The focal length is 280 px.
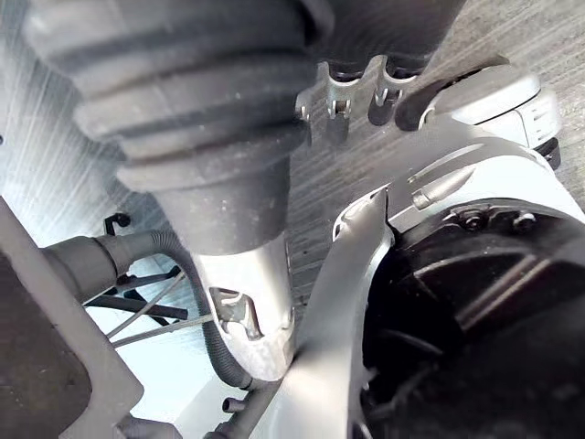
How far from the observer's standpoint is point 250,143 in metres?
0.045

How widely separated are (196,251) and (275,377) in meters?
0.038

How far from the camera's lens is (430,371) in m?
0.082

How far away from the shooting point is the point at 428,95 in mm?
498

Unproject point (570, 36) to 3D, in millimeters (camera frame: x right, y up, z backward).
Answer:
(427, 289, -398)

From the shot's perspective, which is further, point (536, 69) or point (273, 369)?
point (536, 69)

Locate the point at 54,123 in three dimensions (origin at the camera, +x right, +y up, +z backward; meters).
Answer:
(-0.845, 0.386, -1.012)

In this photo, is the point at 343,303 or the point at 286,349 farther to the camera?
the point at 343,303

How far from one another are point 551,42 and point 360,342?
1.954 feet

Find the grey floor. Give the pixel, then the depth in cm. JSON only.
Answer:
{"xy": [521, 32], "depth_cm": 42.1}

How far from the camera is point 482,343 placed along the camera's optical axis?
8.2 cm

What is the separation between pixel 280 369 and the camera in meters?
0.066

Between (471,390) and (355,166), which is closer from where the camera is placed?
(471,390)

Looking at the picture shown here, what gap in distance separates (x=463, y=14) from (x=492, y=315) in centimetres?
55.8

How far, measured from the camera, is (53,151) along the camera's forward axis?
3.537 ft

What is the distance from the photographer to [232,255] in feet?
0.172

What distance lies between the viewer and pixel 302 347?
9.3 centimetres

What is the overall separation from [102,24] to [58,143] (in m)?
1.350
